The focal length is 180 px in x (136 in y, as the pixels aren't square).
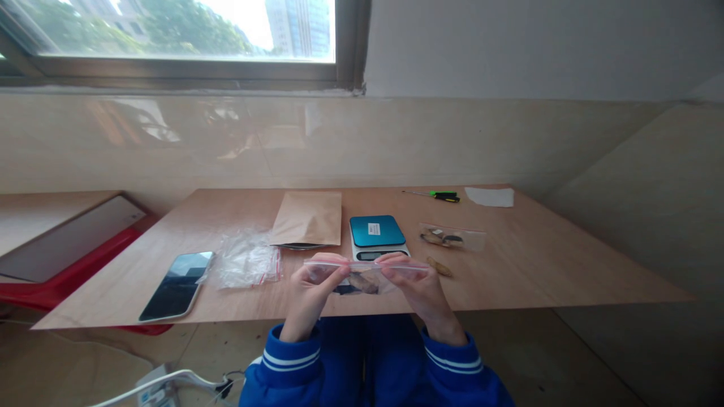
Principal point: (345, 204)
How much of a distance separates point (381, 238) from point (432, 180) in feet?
1.298

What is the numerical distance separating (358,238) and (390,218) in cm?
12.9

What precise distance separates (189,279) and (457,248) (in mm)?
616

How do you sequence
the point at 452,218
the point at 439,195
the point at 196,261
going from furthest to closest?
the point at 439,195, the point at 452,218, the point at 196,261

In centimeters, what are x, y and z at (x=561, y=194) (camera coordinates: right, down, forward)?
(87.1, -5.4, 73.0)

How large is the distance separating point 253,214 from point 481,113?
79.6 centimetres

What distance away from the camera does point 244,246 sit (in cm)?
43.4

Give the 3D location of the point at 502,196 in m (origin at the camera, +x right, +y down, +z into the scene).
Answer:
(0.562, -0.040, 0.646)

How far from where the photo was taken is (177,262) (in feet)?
1.327

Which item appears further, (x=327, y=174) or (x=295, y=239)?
(x=327, y=174)

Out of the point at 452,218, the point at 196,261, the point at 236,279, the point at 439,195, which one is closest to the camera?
the point at 236,279

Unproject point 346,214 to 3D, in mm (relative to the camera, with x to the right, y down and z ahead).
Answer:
(3, 40, 565)

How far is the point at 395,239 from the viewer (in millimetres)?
448

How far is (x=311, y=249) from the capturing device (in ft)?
1.434

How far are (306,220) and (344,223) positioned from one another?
113 mm

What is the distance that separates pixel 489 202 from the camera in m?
0.627

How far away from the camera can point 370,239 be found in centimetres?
44.8

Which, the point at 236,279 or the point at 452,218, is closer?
the point at 236,279

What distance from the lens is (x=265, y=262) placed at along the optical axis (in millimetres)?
403

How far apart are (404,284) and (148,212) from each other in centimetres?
96.2

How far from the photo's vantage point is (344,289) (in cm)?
24.4

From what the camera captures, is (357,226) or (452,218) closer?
(357,226)

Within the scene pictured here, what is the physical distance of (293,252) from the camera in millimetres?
429
